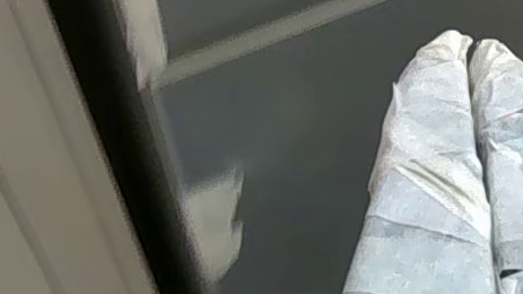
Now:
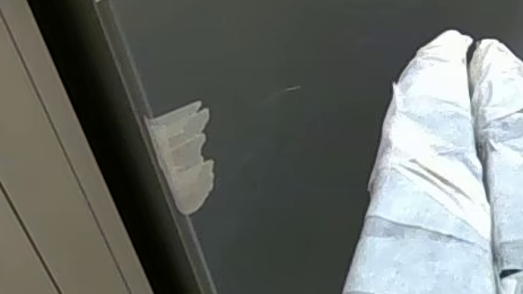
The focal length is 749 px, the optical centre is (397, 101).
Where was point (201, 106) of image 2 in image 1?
[236, 181]
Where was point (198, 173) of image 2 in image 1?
[227, 238]
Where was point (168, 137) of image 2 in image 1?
[203, 212]
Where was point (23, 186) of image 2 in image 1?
[52, 236]
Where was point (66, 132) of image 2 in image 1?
[98, 186]
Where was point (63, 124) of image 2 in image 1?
[96, 179]
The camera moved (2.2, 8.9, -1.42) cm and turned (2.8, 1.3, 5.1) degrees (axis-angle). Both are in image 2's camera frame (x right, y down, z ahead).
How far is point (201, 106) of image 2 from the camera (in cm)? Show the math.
Match in image 1: (236, 181)
Lens distortion: small
Corrected for the turn = (236, 181) rotated by (-2.8, -1.3, -5.1) degrees = (226, 234)
Shift in y = 234 - 106 = 128 px
Pixels from centre = 234 - 101 = 133 px
Depth = (focal length * move down - pixels from centre * move ahead) / shift = (749 * 8.9 - 133 * (-1.42)) / 128 = (6666.1 - (-188.86)) / 128 = 6854.96 / 128 = 53.6 cm
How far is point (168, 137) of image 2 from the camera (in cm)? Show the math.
Match in image 1: (203, 212)
Lens distortion: small
Corrected for the turn = (203, 212) rotated by (-2.8, -1.3, -5.1) degrees = (195, 268)
Shift in y = 268 - 137 = 131 px
Pixels from centre = 268 - 101 = 167 px
Depth = (focal length * move down - pixels from centre * move ahead) / shift = (749 * 8.9 - 167 * (-1.42)) / 131 = (6666.1 - (-237.14)) / 131 = 6903.24 / 131 = 52.7 cm
